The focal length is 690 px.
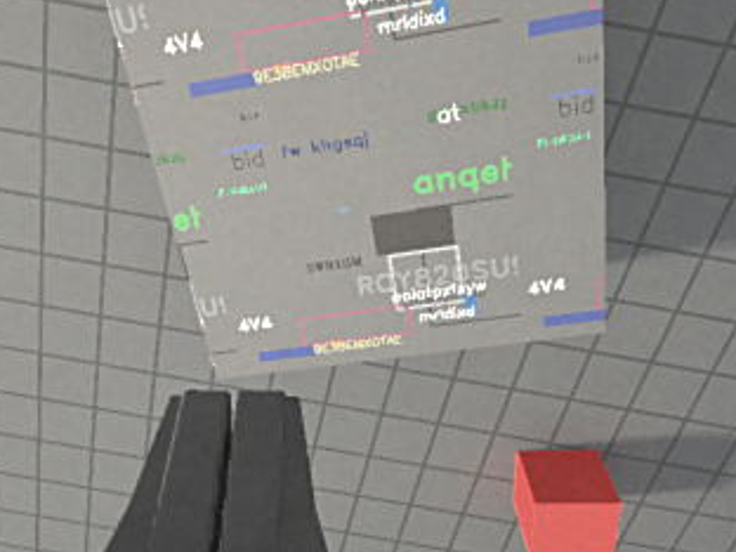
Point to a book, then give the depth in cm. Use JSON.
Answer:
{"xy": [357, 41], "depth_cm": 16.8}

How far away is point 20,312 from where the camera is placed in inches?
9.59

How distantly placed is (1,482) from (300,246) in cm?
18.8

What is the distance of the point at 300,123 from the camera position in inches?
7.02

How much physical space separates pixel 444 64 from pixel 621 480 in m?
0.194

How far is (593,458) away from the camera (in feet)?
0.916

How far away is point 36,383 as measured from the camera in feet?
0.853

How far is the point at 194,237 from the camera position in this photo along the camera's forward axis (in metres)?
0.194

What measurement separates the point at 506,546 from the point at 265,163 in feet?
0.682

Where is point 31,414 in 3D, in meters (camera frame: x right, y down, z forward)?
(-0.133, 0.055, 0.268)

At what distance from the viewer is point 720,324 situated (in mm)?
256

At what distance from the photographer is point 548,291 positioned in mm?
207

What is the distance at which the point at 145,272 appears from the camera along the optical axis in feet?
0.778

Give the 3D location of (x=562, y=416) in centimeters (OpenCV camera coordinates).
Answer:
(7.2, 5.2, 27.5)

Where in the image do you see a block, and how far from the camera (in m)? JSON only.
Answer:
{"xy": [567, 503], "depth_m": 0.261}
